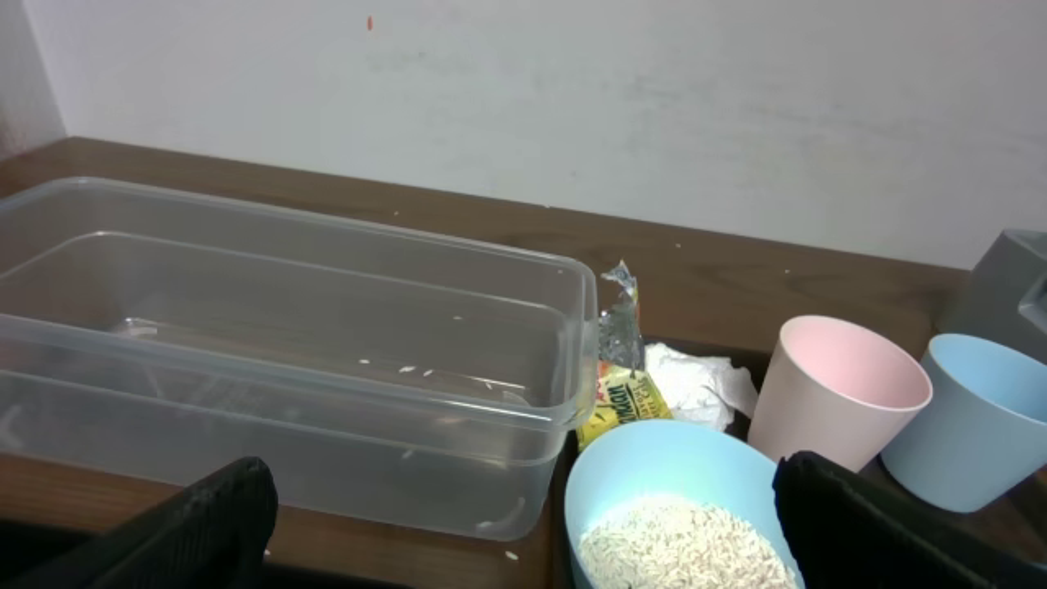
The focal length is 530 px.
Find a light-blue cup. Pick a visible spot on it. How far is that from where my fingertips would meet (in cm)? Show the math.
Where the fingertips would meet: pixel (522, 483), depth ≈ 9.5 cm
Light-blue cup: pixel (969, 449), depth ≈ 27.9 cm
Forward = object depth − fingertip depth = 27.9 − 9.5 = 18.4 cm
Right of the fingertips ≈ 23.5 cm
Down from the fingertips ≈ 4.8 cm
Straight-line distance = √(forward² + right² + down²) = √(18.4² + 23.5² + 4.8²) = 30.2 cm
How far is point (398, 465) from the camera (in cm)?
22.9
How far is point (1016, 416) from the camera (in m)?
0.256
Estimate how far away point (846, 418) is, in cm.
25.6
